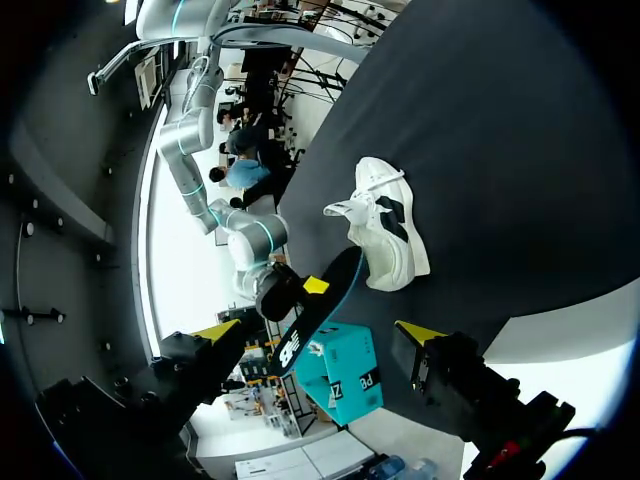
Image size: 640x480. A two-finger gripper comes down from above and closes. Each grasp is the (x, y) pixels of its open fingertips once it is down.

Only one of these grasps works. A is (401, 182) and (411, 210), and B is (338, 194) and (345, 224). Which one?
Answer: B

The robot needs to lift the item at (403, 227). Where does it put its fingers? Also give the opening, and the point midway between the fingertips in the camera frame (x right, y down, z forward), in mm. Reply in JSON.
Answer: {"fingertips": [[339, 197], [345, 222]], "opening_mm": 49, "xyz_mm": [44, -64, 374]}

